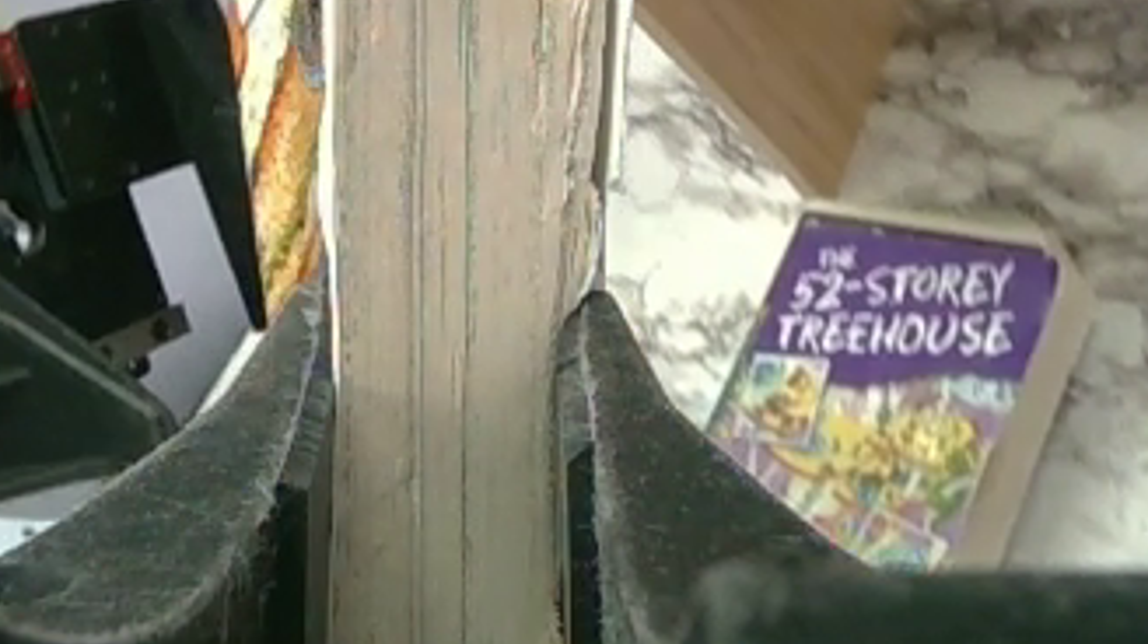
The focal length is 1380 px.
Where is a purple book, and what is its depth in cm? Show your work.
Pixel: (915, 348)
Edge pixels: (753, 323), (1048, 433)
Size in the image = √((1048 − 753)² + (433 − 323)²) = 315 px
Real size ≈ 13.5 cm
Depth = focal length × real size / size in the image = 1380 × 13.5 / 315 = 59.1 cm
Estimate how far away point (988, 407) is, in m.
0.52
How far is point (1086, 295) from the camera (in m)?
0.54
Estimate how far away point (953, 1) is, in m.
0.70
